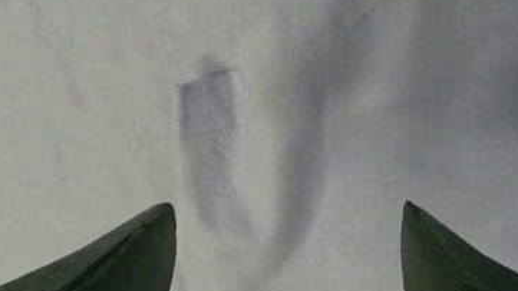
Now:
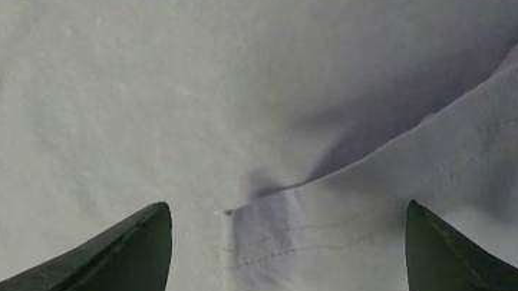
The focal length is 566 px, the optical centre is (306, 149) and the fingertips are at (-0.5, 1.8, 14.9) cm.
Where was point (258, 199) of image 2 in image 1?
[206, 77]
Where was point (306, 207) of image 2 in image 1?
[246, 85]
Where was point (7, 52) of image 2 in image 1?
out of view
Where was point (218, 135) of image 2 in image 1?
[174, 23]
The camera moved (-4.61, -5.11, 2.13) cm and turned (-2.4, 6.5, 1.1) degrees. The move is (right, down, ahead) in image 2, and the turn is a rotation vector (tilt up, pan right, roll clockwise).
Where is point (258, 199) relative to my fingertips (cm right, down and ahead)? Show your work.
Same point in image 1: (206, 77)
Lens distortion: small
Corrected for the turn = (206, 77) rotated by (2.4, -6.5, -1.1) degrees = (136, 53)
Shift in y = 53 - 199 = -146 px
Pixels from centre = 53 - 149 = -96 px
Depth = (focal length * move down - pixels from centre * move ahead) / shift = (566 * (-5.11) - (-96) * 2.13) / (-146) = (-2892.26 - (-204.48)) / (-146) = -2687.78 / (-146) = 18.4 cm
Right of the camera = (x - centre x) * depth / focal length = (258 - 306) * 18.4 / 566 = -1.6 cm
Down from the camera = (y - centre y) * depth / focal length = (199 - 149) * 18.4 / 566 = 1.6 cm
From the fingertips = (right, down, depth) - fingertips = (-1.6, 1.6, 18.4) - (-0.5, 1.8, 14.9) = (-1.1, -0.2, 3.5) cm
Would the fingertips close on that exact spot? no
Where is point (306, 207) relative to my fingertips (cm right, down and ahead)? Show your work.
Same point in image 1: (246, 85)
Lens distortion: small
Corrected for the turn = (246, 85) rotated by (2.4, -6.5, -1.1) degrees = (178, 61)
Shift in y = 61 - 207 = -146 px
Pixels from centre = 61 - 149 = -88 px
Depth = (focal length * move down - pixels from centre * move ahead) / shift = (566 * (-5.11) - (-88) * 2.13) / (-146) = (-2892.26 - (-187.44)) / (-146) = -2704.82 / (-146) = 18.5 cm
Right of the camera = (x - centre x) * depth / focal length = (306 - 306) * 18.5 / 566 = 0.0 cm
Down from the camera = (y - centre y) * depth / focal length = (207 - 149) * 18.5 / 566 = 1.9 cm
From the fingertips = (right, down, depth) - fingertips = (0.0, 1.9, 18.5) - (-0.5, 1.8, 14.9) = (0.5, 0.1, 3.6) cm
Would the fingertips close on that exact spot? no
